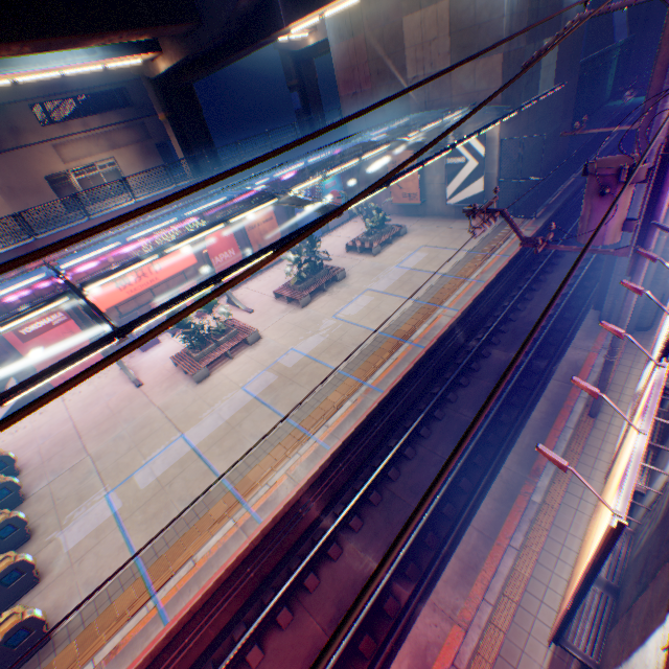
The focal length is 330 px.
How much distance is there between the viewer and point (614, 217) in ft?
22.6

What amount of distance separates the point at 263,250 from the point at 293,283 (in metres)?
10.9

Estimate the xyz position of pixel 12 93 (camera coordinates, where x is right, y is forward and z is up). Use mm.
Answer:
(-26542, 27531, 19831)

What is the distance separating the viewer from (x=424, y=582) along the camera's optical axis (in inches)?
340

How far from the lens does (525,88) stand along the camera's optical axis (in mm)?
21172

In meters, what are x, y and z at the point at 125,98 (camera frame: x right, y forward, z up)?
(-20.83, 33.41, 23.54)

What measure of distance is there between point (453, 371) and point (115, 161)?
126 ft

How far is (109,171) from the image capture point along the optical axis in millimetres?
33594

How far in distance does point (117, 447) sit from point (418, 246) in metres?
20.1

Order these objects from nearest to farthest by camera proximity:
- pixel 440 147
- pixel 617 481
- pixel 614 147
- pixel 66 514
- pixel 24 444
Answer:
pixel 617 481, pixel 66 514, pixel 440 147, pixel 24 444, pixel 614 147

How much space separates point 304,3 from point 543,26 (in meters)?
15.9

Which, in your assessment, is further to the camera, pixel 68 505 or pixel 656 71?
pixel 68 505

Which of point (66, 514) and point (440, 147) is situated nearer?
point (66, 514)

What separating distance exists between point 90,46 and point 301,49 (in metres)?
20.1

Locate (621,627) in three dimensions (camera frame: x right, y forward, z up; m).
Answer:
(4.15, 4.84, -4.24)

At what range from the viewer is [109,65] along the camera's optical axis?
2019 cm

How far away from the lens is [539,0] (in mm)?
19453

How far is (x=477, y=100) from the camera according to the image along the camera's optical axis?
20.0m

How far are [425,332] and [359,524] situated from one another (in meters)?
8.35

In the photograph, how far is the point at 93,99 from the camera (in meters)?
31.7

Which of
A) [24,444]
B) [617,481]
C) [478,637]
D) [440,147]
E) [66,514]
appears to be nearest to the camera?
[617,481]

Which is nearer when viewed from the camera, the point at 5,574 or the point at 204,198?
the point at 5,574

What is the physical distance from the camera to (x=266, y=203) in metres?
12.1
